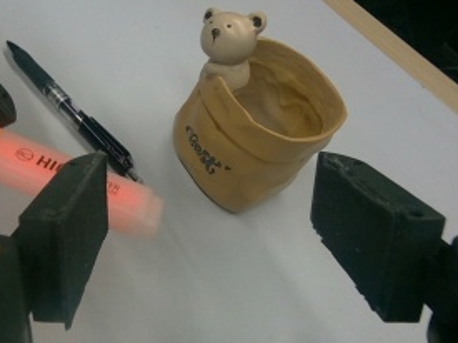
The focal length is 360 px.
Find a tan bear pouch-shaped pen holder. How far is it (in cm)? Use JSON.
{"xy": [258, 144], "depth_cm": 17.3}
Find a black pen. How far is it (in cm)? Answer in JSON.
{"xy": [77, 119], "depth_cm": 23.2}
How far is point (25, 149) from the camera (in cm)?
15.4
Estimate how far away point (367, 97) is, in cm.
33.1
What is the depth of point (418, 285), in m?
0.071
